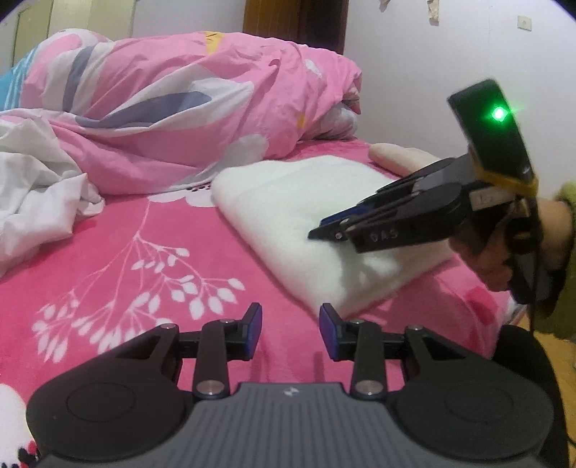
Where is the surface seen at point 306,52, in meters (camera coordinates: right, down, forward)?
(0.056, -0.674, 0.751)

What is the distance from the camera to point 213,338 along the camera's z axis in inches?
3.41

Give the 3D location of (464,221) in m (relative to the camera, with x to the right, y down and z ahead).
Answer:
(0.105, -0.016, 0.137)

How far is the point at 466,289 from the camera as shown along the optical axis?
259mm

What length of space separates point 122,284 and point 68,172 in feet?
0.825

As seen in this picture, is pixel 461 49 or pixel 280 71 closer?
pixel 280 71

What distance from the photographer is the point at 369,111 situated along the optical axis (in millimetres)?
1778

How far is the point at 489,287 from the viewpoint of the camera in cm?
16.6

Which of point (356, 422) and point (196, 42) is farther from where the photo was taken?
point (196, 42)

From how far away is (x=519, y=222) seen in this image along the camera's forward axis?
0.131 m

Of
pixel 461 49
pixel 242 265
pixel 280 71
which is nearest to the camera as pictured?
pixel 242 265

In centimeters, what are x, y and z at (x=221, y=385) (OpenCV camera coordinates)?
(-1.8, 3.6, 6.2)

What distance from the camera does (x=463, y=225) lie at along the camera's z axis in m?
0.139

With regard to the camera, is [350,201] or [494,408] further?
[350,201]

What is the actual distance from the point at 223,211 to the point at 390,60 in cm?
186.1

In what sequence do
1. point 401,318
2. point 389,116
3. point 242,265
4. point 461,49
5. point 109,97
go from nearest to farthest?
point 401,318 → point 242,265 → point 109,97 → point 461,49 → point 389,116

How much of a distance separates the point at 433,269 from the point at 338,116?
708 mm

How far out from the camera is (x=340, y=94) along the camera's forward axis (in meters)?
0.782

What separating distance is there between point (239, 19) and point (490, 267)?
2.764m

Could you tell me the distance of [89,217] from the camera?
340 mm

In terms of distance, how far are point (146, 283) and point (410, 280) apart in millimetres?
268

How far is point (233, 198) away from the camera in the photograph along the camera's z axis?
0.330m

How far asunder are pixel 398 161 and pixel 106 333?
675 mm
